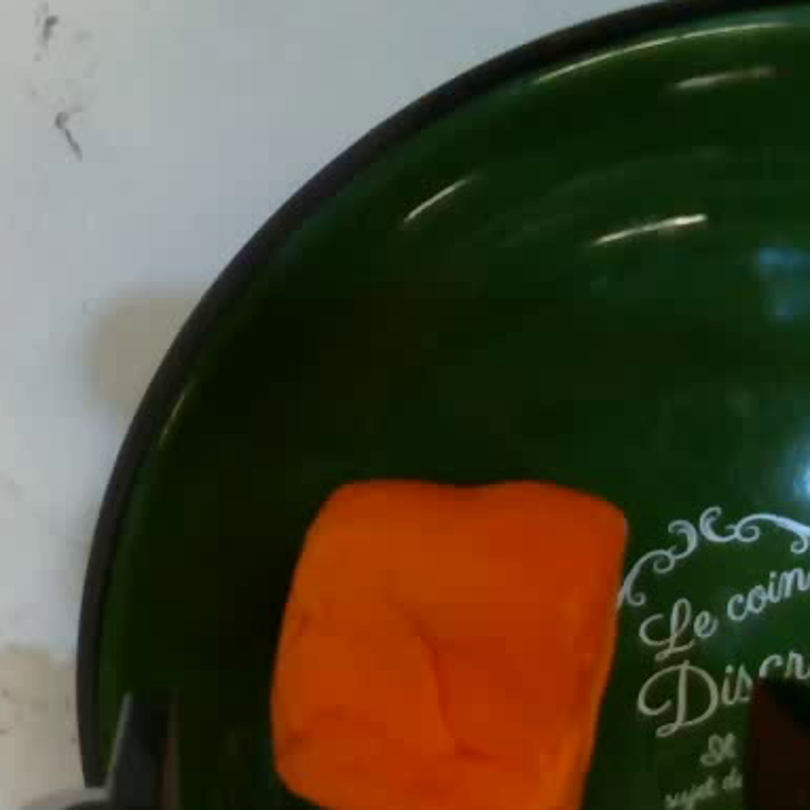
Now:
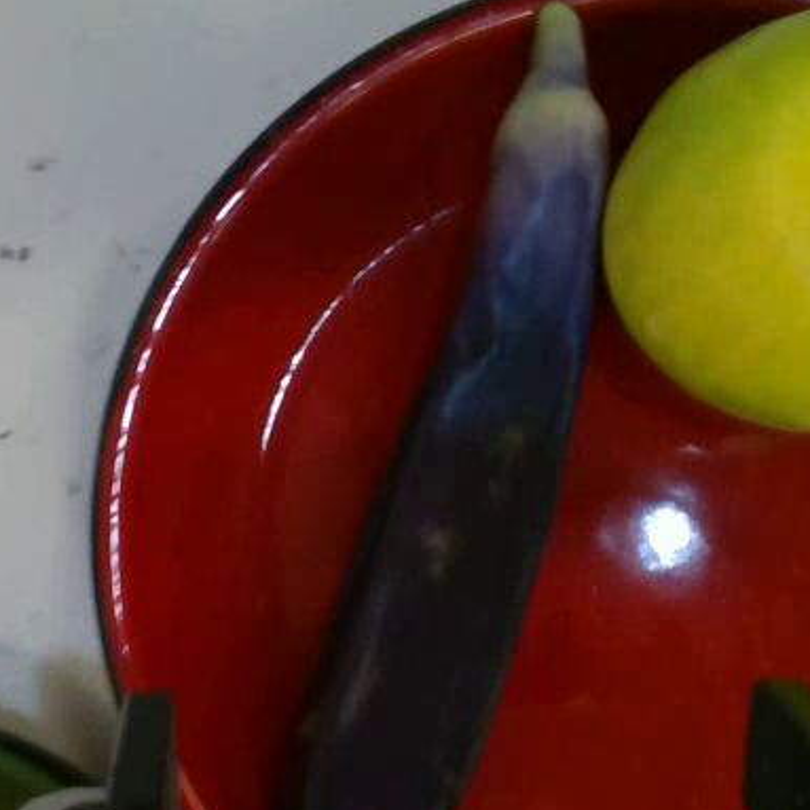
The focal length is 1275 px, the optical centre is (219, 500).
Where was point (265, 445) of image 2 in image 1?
out of view
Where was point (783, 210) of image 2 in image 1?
out of view
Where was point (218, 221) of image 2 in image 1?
out of view
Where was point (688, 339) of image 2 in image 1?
out of view
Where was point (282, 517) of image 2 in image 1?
out of view
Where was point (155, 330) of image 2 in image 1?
out of view
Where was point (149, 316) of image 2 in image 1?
out of view
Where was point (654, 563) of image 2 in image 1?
out of view
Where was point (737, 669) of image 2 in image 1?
out of view
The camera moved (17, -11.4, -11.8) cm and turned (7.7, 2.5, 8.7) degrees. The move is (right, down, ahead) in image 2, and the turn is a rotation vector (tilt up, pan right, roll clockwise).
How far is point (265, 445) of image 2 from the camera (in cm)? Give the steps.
Match in image 1: out of view, so can't triangulate
Depth ≈ 32.9 cm
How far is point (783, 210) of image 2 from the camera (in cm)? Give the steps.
Match in image 1: out of view, so can't triangulate
Depth ≈ 24.1 cm
